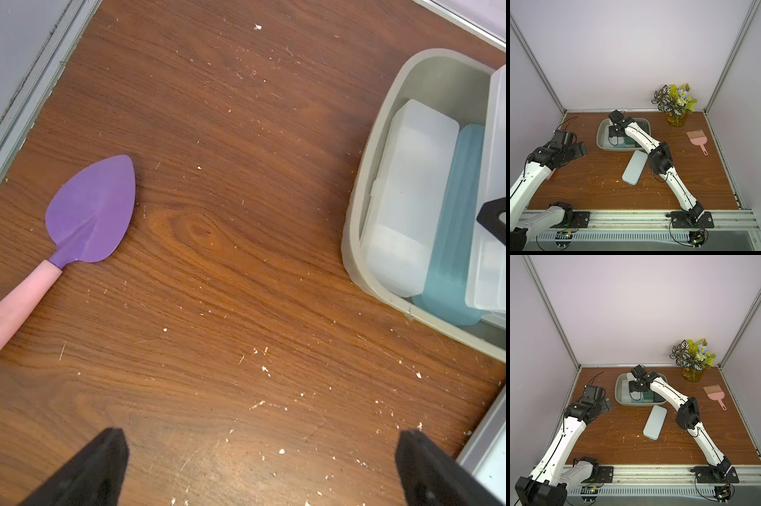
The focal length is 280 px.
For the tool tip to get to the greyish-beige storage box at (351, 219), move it 81 mm to the right, 9 mm up and 181 mm forward.
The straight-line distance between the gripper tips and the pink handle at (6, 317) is 255 mm.
